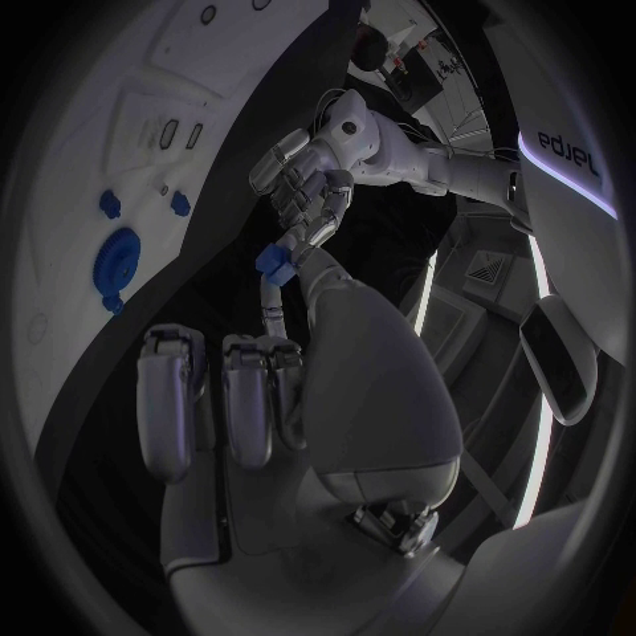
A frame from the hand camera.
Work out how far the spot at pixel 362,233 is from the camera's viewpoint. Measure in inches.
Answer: Approximately 41.3 inches
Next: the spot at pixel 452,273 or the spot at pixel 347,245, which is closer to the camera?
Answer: The spot at pixel 347,245
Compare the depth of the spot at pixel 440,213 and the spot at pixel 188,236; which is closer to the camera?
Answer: The spot at pixel 188,236
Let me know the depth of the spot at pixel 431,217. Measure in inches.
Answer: Approximately 44.9 inches
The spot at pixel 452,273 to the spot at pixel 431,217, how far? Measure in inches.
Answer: Approximately 71.6 inches
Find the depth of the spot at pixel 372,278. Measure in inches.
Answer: Approximately 46.3 inches
